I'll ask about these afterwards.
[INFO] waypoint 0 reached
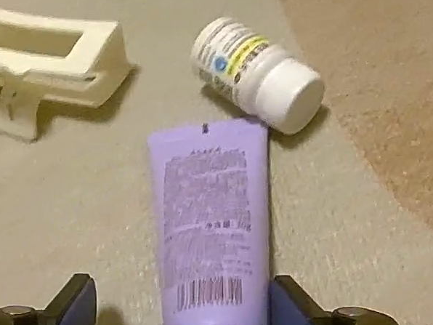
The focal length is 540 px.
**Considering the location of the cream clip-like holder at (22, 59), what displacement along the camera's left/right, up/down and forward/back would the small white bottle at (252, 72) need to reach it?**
Left by 8.9 centimeters, up by 1.1 centimeters and forward by 2.7 centimeters

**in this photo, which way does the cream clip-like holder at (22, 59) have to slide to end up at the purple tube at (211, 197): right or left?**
Right

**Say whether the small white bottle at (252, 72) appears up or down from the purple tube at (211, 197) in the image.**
Up

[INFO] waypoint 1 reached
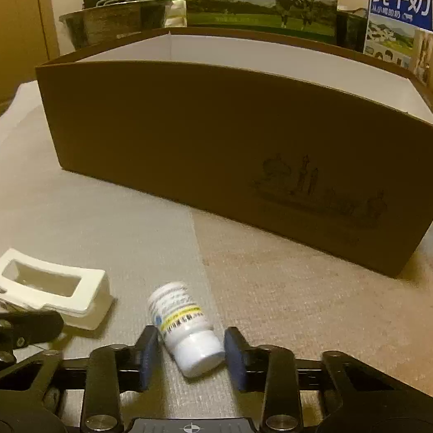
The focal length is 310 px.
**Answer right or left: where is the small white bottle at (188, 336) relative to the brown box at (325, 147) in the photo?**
Left

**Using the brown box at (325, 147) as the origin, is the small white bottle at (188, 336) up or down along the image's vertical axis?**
Down

